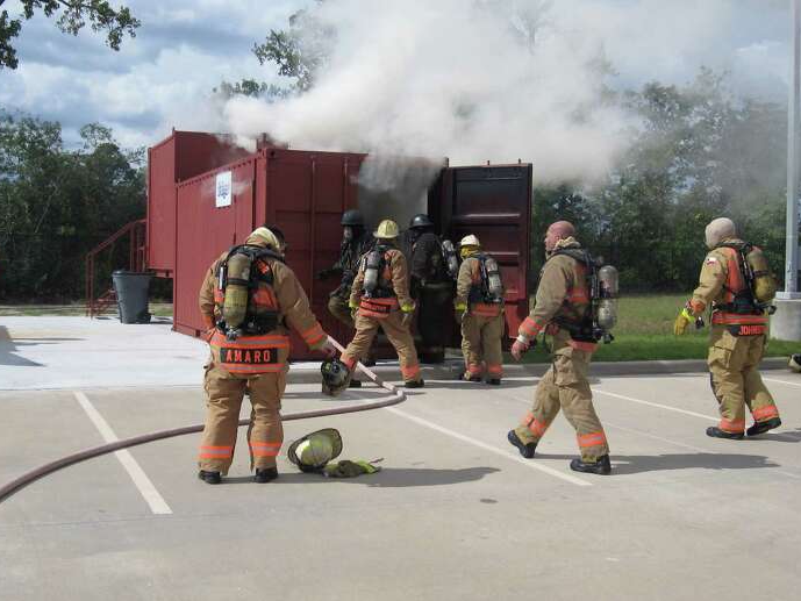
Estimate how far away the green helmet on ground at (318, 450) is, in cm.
621.9
